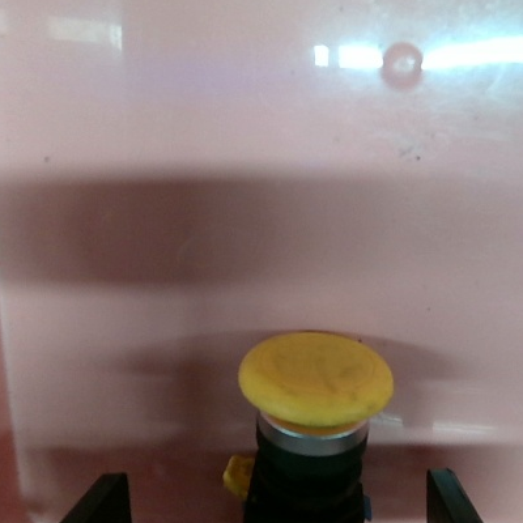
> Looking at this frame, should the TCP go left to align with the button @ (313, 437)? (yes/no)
No.
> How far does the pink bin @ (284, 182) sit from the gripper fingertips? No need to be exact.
About 10 cm.
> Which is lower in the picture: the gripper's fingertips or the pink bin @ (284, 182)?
The gripper's fingertips.
